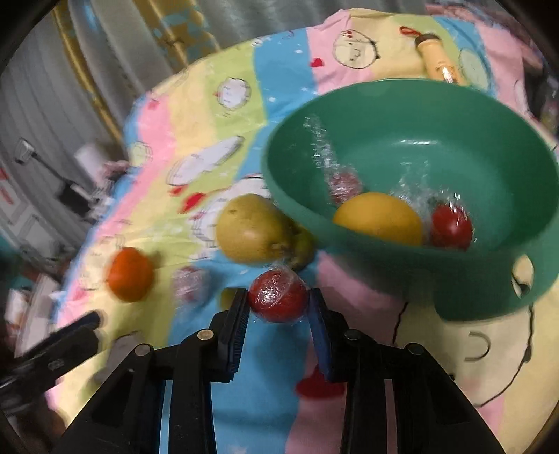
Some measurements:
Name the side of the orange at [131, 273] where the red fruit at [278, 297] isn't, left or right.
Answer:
left
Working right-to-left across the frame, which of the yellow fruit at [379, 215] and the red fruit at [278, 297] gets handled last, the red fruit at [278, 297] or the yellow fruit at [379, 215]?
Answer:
the red fruit
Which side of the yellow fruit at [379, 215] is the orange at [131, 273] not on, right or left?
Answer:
right
